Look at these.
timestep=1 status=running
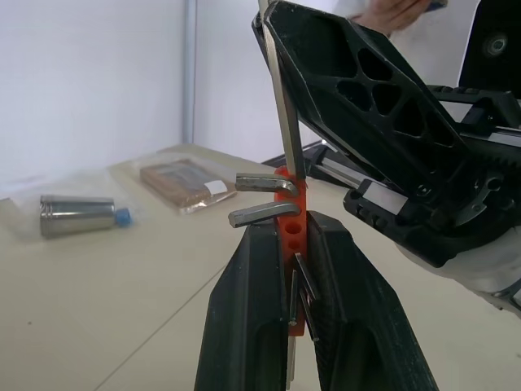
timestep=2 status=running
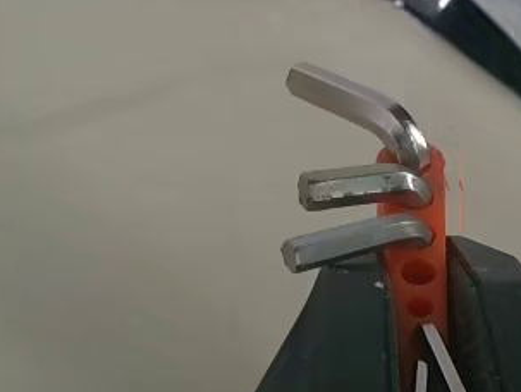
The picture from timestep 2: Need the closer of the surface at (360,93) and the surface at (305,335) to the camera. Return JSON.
{"result": "surface at (305,335)"}
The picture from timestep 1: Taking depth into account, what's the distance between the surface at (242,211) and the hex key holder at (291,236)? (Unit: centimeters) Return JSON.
{"result_cm": 1.4}
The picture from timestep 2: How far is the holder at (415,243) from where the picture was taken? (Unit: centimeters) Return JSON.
{"result_cm": 8.4}
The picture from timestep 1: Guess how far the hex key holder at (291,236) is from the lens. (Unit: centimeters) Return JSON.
{"result_cm": 8.4}
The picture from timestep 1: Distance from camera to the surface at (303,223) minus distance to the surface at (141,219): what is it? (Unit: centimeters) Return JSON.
{"result_cm": -43.8}
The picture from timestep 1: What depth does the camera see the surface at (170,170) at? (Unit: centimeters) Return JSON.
{"result_cm": 66.3}
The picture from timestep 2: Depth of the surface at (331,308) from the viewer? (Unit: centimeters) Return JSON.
{"result_cm": 7.3}
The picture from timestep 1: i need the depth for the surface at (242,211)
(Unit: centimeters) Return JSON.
{"result_cm": 8.5}
